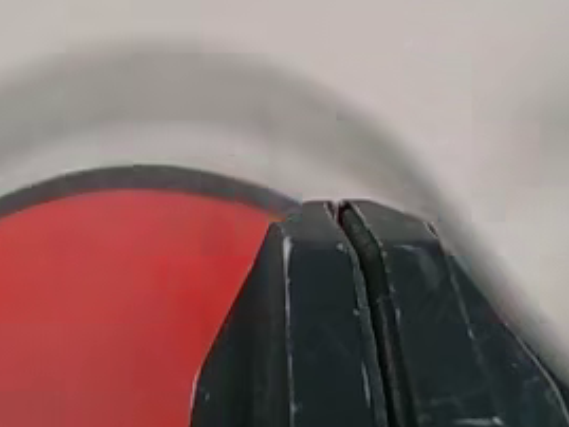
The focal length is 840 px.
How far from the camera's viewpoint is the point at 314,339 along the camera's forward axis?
0.224 feet

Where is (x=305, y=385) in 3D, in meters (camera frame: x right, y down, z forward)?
(0.002, 0.013, 0.064)

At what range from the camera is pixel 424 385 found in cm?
6.5

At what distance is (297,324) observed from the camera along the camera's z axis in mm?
70

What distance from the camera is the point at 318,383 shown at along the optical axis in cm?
6.5

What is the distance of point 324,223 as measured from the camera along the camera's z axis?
86 millimetres

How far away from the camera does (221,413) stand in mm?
73

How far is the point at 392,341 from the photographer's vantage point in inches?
2.71

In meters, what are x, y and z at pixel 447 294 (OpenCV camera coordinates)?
(0.014, 0.007, 0.074)

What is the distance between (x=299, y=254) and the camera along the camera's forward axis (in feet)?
0.257

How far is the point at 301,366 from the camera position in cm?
6.6
